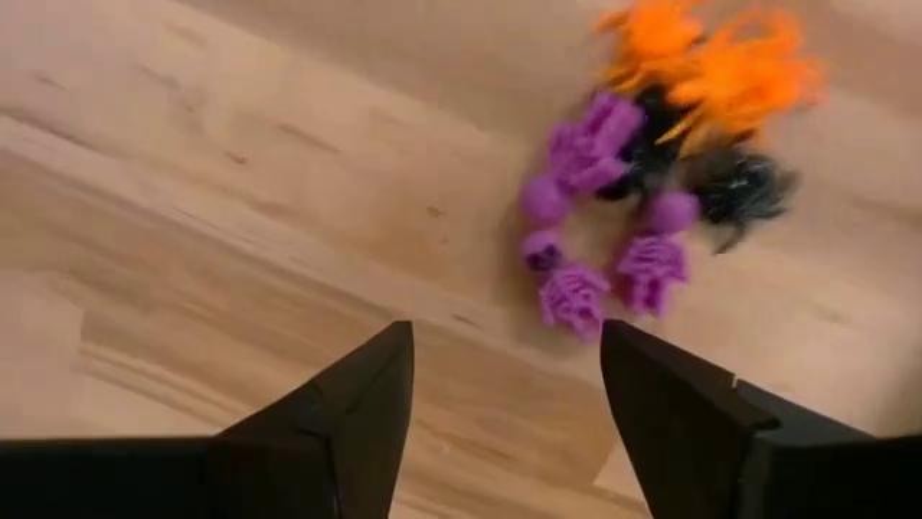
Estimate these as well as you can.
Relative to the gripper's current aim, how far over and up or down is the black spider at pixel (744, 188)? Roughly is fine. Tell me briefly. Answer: 0.06 meters to the right and 0.03 meters up.
